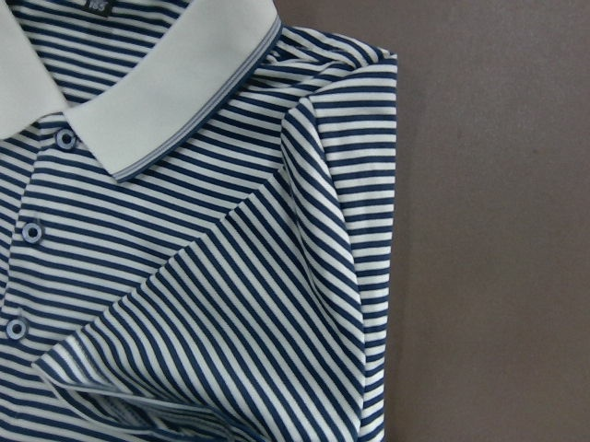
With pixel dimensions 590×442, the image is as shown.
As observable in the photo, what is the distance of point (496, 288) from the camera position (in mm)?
191

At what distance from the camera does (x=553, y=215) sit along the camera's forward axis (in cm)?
19.0

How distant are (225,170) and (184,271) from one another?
0.169 feet

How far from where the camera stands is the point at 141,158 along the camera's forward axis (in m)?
0.207

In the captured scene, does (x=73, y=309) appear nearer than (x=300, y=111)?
No

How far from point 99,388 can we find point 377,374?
5.02 inches

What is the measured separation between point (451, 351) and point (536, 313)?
0.134ft

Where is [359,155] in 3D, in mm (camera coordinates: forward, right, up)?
(185, 27, 28)

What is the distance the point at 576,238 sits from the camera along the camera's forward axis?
0.617ft

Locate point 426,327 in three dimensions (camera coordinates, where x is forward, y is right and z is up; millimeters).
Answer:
(193, 59, -49)

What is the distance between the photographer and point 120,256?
21.0cm

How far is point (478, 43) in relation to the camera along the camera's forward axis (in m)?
0.200

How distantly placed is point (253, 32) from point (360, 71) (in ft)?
0.176

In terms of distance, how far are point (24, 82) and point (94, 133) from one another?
49mm

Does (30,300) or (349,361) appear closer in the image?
(349,361)

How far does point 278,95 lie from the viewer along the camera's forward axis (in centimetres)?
20.1

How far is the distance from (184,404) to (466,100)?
18.9cm

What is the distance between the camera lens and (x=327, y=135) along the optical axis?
18.0cm

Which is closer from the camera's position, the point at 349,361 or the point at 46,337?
the point at 349,361

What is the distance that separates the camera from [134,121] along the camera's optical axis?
8.21 inches

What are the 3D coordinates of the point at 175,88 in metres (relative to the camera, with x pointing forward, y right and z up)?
(0.204, -0.058, 0.063)
